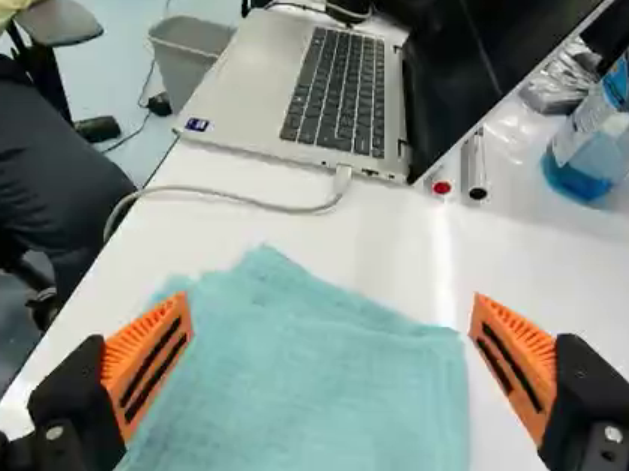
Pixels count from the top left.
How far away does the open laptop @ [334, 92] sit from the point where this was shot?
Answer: about 40.8 cm
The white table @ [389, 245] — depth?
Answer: about 29.1 cm
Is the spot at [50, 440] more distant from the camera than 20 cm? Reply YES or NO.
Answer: NO
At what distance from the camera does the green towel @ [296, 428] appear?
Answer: about 18.2 cm
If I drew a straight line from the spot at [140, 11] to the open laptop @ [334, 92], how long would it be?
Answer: about 232.1 cm
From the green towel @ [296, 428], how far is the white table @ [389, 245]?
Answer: about 15.6 cm
